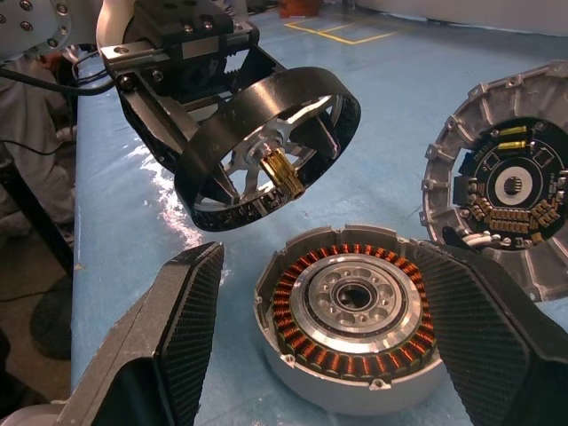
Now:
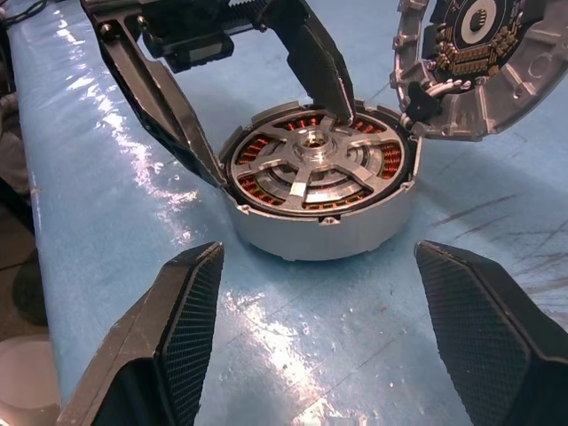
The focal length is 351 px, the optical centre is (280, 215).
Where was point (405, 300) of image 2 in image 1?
out of view
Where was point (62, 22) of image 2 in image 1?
hidden
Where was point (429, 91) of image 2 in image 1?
[466, 240]
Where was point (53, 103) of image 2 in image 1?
[107, 173]
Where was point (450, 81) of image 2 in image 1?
[487, 233]
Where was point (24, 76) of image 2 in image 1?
[85, 142]
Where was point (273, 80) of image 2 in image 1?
hidden
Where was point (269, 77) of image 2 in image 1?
hidden
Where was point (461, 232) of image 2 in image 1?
hidden
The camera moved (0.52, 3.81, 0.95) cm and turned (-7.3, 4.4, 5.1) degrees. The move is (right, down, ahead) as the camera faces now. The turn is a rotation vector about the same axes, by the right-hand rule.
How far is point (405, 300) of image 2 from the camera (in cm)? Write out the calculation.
Match in image 1: out of view, so can't triangulate
Depth ~ 13.8 cm
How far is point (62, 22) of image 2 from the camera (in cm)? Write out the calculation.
Match in image 1: hidden, so can't triangulate
Depth ~ 56.2 cm
